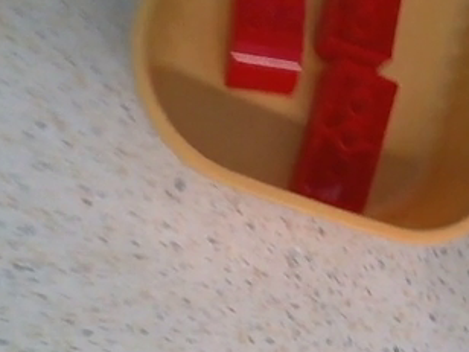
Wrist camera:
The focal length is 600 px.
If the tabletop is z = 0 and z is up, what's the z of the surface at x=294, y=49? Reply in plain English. Measured up from the tabletop, the surface at x=294, y=49 is at 24 millimeters.
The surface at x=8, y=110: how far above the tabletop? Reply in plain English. The surface at x=8, y=110 is 0 millimeters above the tabletop.
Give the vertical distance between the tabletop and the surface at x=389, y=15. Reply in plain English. Measured up from the tabletop, the surface at x=389, y=15 is at 25 millimeters.
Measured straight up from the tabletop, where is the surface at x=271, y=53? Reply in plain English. Measured up from the tabletop, the surface at x=271, y=53 is at 23 millimeters.
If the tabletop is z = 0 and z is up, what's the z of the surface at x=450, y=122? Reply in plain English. The surface at x=450, y=122 is 20 millimeters above the tabletop.
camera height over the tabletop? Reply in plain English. The camera is 275 millimeters above the tabletop.
